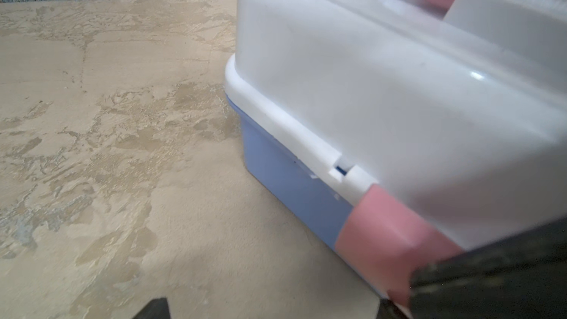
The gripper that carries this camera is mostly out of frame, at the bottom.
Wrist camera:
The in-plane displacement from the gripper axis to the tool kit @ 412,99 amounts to 44 mm right and 71 mm up.
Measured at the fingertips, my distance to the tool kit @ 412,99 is 85 mm.
